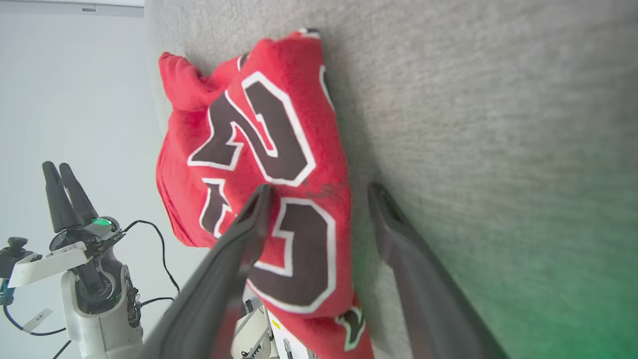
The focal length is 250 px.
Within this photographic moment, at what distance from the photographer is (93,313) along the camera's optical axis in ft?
0.91

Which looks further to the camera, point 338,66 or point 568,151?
point 338,66

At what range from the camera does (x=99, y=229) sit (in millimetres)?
286

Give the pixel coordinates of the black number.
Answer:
(282, 129)

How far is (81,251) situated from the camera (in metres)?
0.26

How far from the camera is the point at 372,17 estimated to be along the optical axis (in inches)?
2.68

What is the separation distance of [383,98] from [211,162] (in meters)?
0.10

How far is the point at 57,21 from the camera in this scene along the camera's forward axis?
65.0cm

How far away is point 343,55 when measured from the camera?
82 mm

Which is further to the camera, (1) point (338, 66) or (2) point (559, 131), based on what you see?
(1) point (338, 66)

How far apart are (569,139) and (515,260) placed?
31mm

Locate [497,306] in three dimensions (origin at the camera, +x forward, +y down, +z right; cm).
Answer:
(6.6, 3.7, 5.0)

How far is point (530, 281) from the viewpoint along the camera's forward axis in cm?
5.7

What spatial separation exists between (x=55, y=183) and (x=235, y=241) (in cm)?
34.8

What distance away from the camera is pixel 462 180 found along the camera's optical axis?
6.2cm

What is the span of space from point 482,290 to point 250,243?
7.1cm

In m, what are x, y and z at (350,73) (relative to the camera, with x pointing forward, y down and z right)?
(0.082, -0.035, 0.011)

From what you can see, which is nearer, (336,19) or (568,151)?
(568,151)
